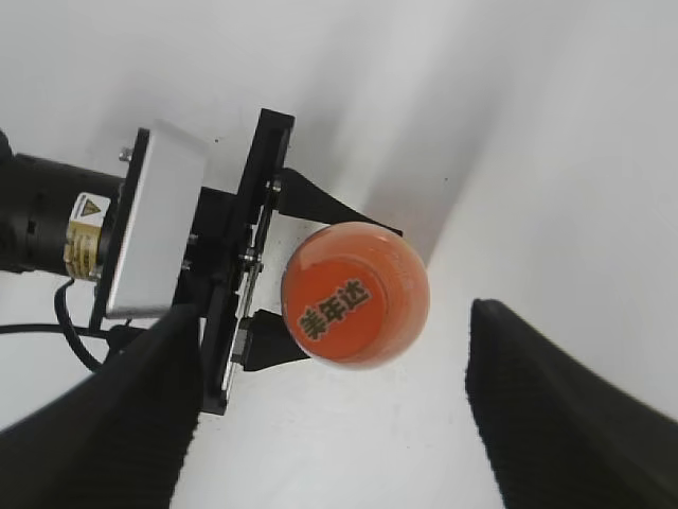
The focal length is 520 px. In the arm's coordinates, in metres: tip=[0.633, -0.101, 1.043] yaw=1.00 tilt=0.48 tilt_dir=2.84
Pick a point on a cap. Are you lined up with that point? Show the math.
Cap: at (354, 295)
Spot straight below the gripper: (349, 324)
Offset right in the image ≈ 0.002 m
Offset up in the image ≈ 0.008 m
Image right, in the arm's axes = (cos(yaw), sin(yaw)) = (cos(1.00), sin(1.00)) = (0.540, 0.841)
Image up, in the arm's axes = (-sin(yaw), cos(yaw)) = (-0.841, 0.540)
Move = offset right × image right + offset up × image up = 0.002 × (0.540, 0.841) + 0.008 × (-0.841, 0.540) = (-0.006, 0.006) m
Goal = tip + move = (0.633, -0.101) + (-0.006, 0.006) = (0.627, -0.095) m
Length of the move = √((-0.006)² + 0.006²) = 0.008 m
Lined up (within 0.02 m)? 0.008 < 0.02, so yes
